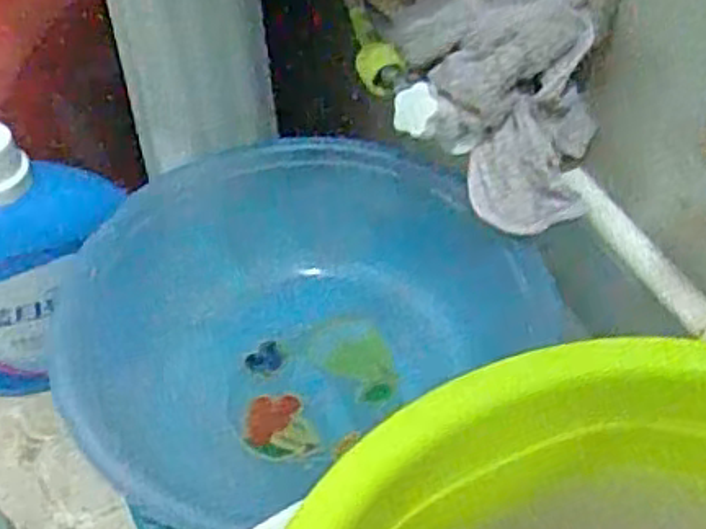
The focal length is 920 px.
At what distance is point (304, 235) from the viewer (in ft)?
2.337

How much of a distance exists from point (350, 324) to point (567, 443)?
313 mm

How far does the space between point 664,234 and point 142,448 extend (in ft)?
1.521

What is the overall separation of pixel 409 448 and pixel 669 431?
0.418ft

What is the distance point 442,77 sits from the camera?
0.613 m

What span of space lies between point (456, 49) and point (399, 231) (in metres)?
0.155

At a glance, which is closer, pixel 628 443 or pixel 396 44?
pixel 628 443

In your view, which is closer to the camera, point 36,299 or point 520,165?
point 520,165

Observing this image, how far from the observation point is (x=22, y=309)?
2.719 ft

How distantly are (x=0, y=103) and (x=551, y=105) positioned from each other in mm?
505

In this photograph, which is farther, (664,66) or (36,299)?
(36,299)

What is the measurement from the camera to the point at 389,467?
15.65 inches

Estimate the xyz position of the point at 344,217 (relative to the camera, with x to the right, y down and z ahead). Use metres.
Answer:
(-0.007, -0.036, 0.703)

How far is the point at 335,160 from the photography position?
686mm

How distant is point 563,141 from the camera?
2.031 feet

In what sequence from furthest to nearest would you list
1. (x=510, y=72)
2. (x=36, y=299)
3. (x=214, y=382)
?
(x=36, y=299) > (x=214, y=382) > (x=510, y=72)

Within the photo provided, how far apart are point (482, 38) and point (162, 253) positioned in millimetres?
310

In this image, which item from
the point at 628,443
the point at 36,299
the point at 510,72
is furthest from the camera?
the point at 36,299

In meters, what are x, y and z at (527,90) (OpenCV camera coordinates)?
(0.115, -0.115, 0.599)

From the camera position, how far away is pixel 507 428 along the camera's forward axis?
425mm

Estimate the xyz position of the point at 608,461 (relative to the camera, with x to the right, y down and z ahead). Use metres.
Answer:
(0.122, 0.094, 0.432)

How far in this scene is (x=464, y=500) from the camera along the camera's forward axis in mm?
422

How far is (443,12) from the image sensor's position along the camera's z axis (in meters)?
0.639
